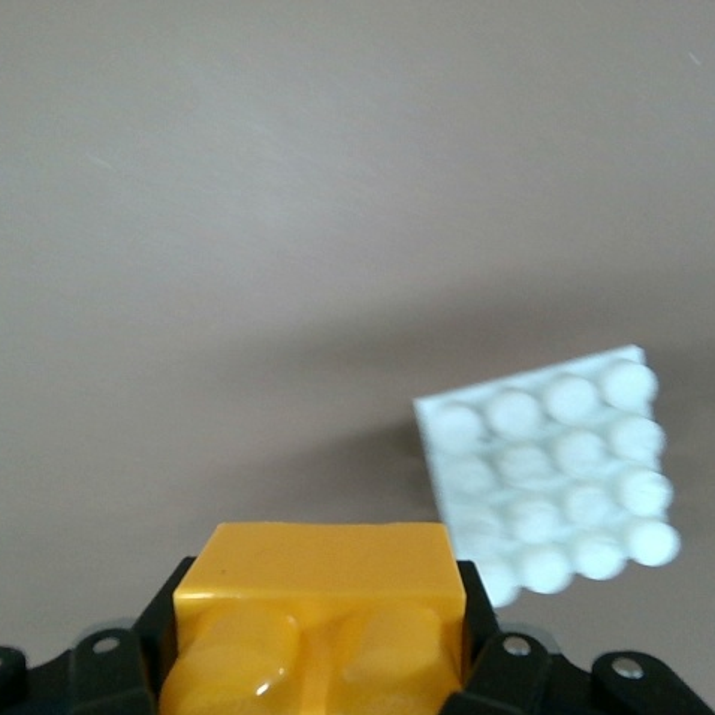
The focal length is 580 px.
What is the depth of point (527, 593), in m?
0.356
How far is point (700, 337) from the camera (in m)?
0.327
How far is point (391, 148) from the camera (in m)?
0.297
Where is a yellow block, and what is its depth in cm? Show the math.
Pixel: (308, 621)
Edges: (177, 620), (461, 620)
Apparent span = 461 - 177 = 284 px
Physical span ≈ 6.1 cm
Distance from the camera = focal length * physical span / apparent span = 580 * 6.1 / 284 = 12.5 cm
